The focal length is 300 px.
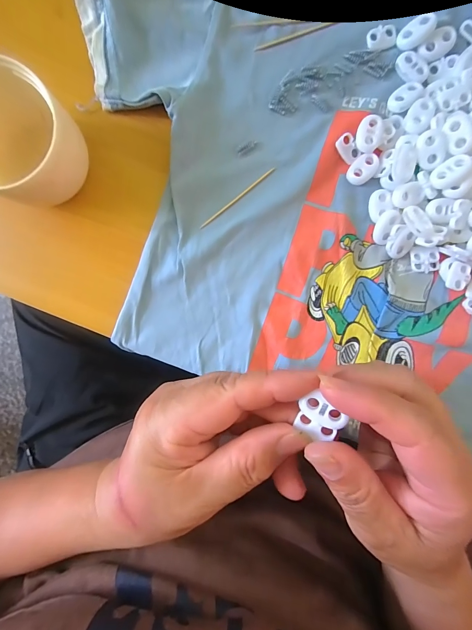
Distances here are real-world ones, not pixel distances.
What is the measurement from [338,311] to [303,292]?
2.7 centimetres

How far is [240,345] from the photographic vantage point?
0.679ft

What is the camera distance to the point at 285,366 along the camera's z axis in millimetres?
209

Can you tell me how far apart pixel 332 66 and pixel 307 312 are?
0.163m

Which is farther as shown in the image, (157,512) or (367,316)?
(367,316)

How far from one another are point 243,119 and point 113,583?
29.2 centimetres

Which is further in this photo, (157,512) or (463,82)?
(463,82)

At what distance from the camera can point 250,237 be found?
205 millimetres

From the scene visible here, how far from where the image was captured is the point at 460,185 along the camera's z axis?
184mm

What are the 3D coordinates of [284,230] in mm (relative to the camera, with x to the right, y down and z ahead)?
(33, -57, 204)

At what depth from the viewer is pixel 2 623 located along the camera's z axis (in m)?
0.137

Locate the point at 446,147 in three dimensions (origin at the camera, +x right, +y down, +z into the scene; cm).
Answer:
(12.7, -10.2, 18.2)

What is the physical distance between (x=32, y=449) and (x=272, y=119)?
0.383m

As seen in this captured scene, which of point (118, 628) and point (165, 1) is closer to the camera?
point (118, 628)

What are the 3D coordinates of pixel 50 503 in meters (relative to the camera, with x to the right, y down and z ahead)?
(-0.107, 0.109, 0.175)

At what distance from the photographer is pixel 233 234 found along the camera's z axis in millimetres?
204

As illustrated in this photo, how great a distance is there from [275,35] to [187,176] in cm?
10.8

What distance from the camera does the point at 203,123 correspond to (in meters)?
0.194

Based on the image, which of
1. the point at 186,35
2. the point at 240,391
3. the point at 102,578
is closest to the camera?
the point at 240,391

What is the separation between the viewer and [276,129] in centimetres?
20.0

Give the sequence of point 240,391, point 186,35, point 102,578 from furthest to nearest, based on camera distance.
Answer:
point 186,35
point 102,578
point 240,391

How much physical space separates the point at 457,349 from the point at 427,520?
4.90 inches

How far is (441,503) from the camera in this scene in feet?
0.399
